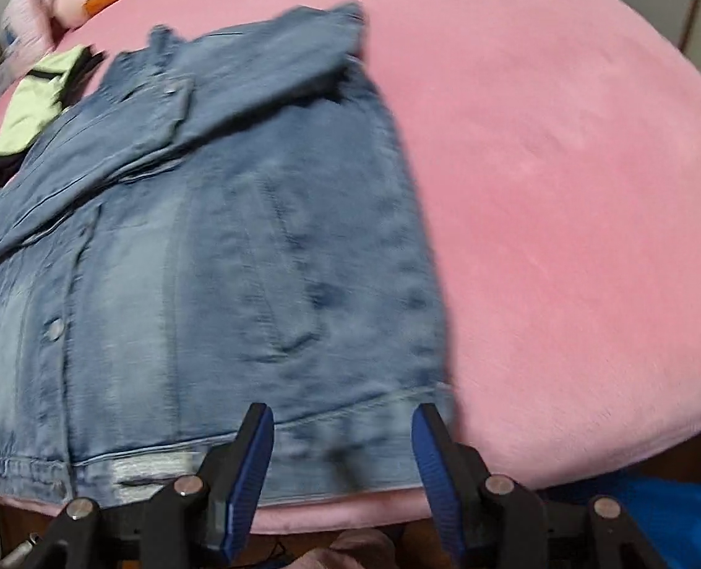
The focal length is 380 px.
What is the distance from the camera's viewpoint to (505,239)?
0.19 m

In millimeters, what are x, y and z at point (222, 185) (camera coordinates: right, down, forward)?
(-87, -69, 243)

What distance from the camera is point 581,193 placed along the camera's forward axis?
7.63 inches

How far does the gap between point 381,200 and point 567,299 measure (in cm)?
11.3

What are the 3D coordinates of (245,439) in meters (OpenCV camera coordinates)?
(-0.028, 0.041, 0.092)

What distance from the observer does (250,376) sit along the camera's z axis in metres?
0.18

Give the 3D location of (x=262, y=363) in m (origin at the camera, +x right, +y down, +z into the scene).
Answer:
(-0.044, 0.039, 0.182)

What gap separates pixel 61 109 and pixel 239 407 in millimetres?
613

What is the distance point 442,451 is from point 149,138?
1.227ft

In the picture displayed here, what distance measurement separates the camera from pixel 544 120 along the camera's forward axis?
0.23 meters

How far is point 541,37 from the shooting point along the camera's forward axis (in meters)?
0.27

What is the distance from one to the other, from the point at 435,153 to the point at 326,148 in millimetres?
70

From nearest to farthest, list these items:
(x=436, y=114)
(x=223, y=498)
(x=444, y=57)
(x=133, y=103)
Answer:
(x=223, y=498)
(x=436, y=114)
(x=444, y=57)
(x=133, y=103)

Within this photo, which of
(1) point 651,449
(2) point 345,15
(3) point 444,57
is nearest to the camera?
(1) point 651,449

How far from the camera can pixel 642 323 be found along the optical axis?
15.4 centimetres

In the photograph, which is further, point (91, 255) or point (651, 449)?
point (91, 255)

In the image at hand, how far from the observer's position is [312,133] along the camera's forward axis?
0.25 m

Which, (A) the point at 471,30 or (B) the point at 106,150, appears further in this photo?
(B) the point at 106,150

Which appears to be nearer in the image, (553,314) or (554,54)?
(553,314)

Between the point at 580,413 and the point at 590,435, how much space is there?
1.3cm

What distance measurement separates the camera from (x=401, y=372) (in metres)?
0.16

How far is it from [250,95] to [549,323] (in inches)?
11.99

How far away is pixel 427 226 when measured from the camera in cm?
20.4
